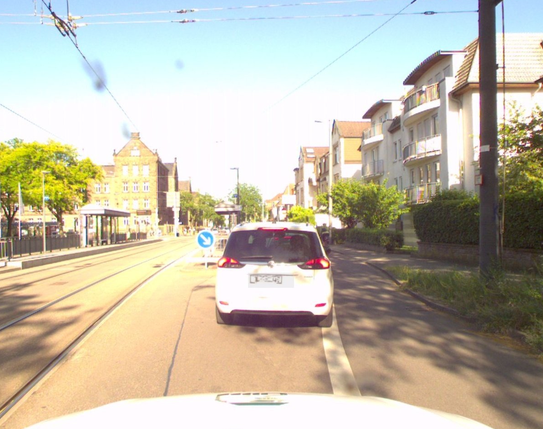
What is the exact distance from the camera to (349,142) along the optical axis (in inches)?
1991

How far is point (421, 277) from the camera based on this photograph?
10.8 meters

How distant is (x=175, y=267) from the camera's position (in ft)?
55.3

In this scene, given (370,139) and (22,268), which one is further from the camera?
(370,139)

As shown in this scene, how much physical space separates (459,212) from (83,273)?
13.5 metres

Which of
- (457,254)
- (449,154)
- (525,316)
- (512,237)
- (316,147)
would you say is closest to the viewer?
(525,316)

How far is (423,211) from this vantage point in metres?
18.8

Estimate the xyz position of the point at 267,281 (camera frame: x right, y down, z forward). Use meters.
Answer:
(-0.08, 0.96, 6.34)

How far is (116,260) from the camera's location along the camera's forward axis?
2130cm

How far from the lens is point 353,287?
37.7 feet

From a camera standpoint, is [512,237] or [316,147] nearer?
[512,237]

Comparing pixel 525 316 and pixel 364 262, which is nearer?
pixel 525 316

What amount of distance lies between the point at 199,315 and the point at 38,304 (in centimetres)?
375

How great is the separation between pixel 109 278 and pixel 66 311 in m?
5.48

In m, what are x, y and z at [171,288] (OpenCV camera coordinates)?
(-2.59, 1.87, 11.16)

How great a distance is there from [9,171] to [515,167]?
185ft

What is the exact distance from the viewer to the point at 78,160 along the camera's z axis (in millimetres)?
56299

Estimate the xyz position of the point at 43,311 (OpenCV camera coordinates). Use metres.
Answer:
(-4.37, 1.83, 8.12)

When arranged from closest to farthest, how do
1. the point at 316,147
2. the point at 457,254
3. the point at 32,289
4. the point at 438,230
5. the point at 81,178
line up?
the point at 32,289, the point at 457,254, the point at 438,230, the point at 81,178, the point at 316,147

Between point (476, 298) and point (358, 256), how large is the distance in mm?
14785

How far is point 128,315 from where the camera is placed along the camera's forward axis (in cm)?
770

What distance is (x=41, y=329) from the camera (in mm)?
6664

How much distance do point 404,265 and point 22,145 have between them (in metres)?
50.5
